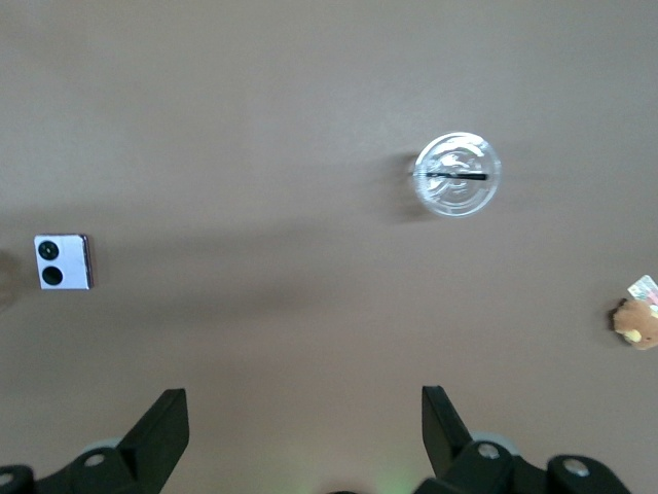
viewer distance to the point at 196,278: 0.625 m
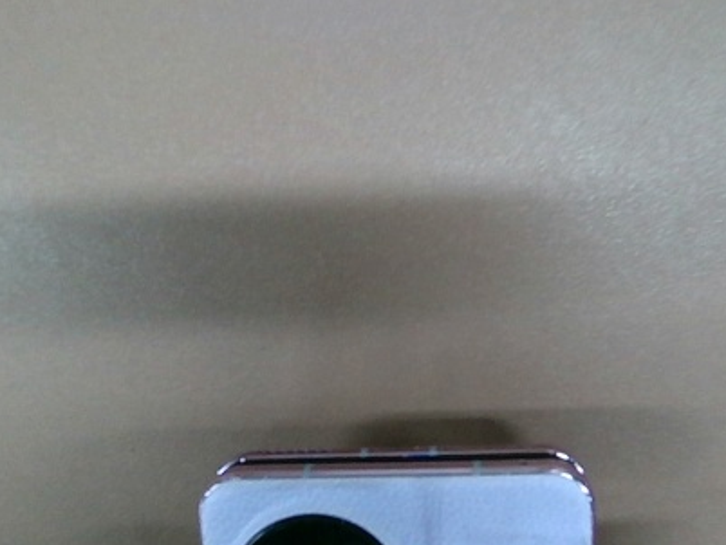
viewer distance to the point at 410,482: 0.124 m
